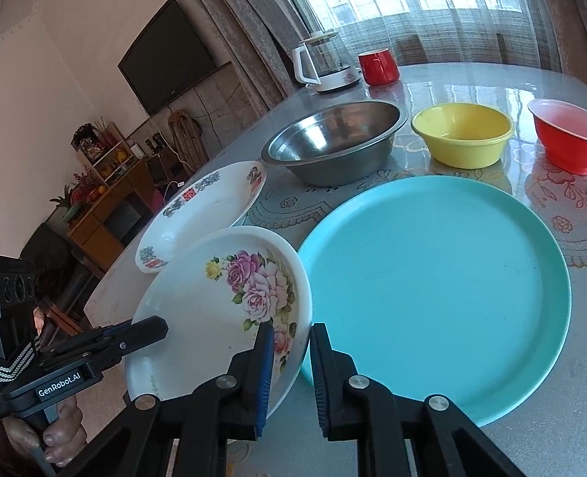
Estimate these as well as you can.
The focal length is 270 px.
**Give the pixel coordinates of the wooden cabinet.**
(111, 200)

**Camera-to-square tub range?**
I can't tell, because I don't see any square tub.

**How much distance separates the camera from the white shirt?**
I can't see the white shirt here.

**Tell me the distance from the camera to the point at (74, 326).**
1.82 m

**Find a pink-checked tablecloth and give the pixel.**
I can't spot any pink-checked tablecloth.

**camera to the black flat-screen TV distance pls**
1.31 m

